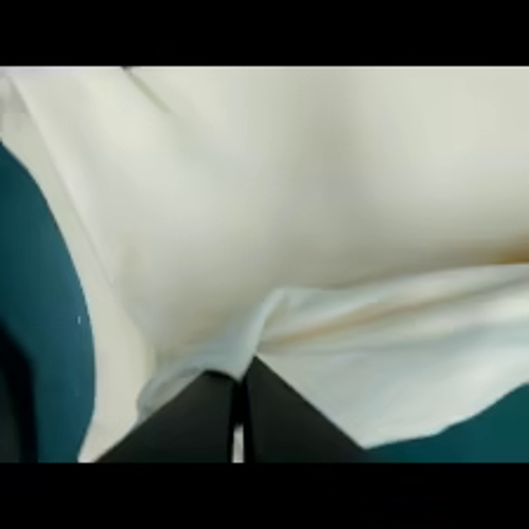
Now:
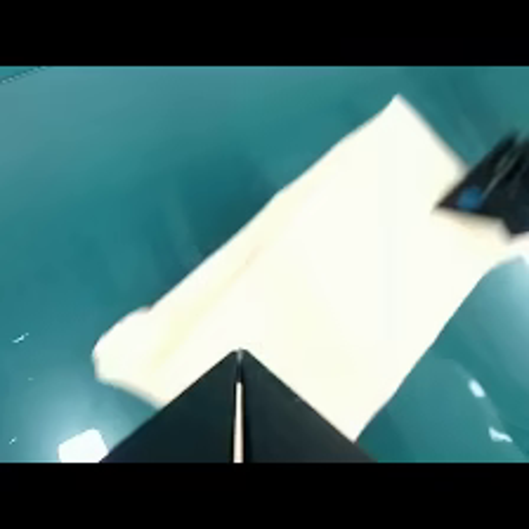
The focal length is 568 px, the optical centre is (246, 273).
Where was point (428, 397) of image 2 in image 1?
out of view
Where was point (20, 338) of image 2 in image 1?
out of view
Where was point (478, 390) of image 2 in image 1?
out of view
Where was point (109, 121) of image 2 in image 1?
out of view
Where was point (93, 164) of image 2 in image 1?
out of view
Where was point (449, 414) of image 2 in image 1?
out of view
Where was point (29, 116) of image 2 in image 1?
out of view
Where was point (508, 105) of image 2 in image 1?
out of view
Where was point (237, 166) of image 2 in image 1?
out of view
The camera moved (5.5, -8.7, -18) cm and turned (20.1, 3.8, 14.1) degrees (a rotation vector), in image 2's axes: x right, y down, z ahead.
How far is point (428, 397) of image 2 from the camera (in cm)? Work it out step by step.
Match in image 1: out of view, so can't triangulate
Depth ≈ 50.7 cm
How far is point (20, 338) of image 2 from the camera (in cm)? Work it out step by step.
Match in image 1: out of view, so can't triangulate
Depth ≈ 48.9 cm
